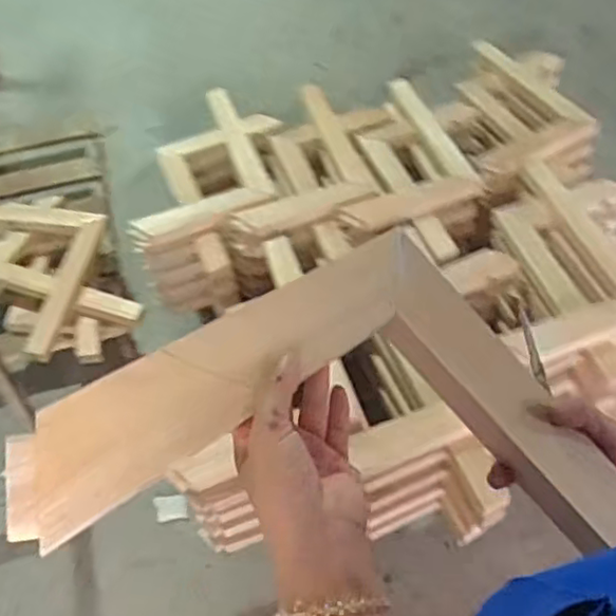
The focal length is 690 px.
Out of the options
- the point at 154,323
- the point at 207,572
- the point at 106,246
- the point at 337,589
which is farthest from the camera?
the point at 106,246

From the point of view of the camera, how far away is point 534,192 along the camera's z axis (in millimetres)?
1454

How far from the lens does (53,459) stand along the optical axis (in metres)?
0.360

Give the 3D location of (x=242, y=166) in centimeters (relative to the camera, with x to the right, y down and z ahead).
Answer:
(-14.9, -32.3, 157.7)

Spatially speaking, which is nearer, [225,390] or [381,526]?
[225,390]

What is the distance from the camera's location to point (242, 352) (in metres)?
0.416

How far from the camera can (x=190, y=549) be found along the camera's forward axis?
4.247 ft

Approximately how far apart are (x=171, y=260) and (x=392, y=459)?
647 millimetres

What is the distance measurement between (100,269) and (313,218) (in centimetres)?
62.6

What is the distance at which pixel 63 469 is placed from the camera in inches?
14.21

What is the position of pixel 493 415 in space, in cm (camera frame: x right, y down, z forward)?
(12.5, 7.2, 46.2)

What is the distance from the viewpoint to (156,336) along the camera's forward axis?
1.573 metres

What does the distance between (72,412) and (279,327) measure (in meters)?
0.132

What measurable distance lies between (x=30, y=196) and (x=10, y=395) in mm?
972

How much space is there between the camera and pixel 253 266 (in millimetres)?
1441

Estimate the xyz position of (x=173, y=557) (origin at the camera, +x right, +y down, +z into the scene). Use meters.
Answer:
(-0.248, 0.461, 1.283)

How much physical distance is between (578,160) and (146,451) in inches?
56.07

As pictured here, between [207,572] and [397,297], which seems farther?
[207,572]

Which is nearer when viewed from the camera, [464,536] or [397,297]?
[397,297]

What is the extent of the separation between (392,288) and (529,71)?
1.455 meters

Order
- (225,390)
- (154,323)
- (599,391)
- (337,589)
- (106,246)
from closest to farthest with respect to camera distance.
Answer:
(337,589)
(225,390)
(599,391)
(154,323)
(106,246)

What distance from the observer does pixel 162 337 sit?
1.574m

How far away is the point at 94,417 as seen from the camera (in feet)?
1.221
